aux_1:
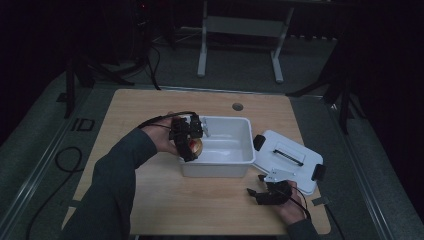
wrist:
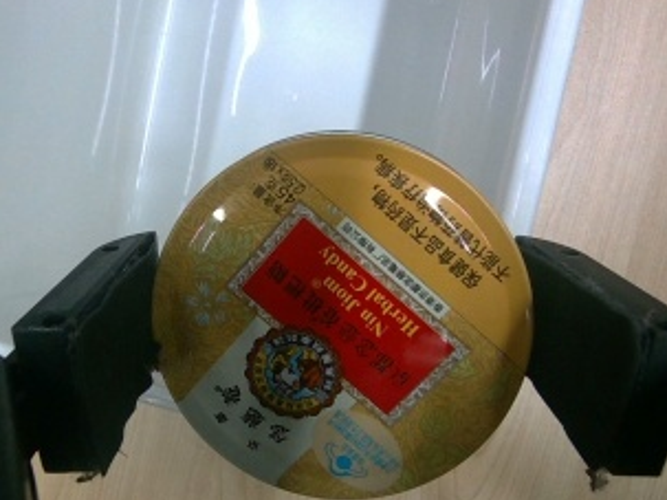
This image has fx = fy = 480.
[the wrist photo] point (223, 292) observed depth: 8.4cm.
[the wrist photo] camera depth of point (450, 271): 8.4cm.
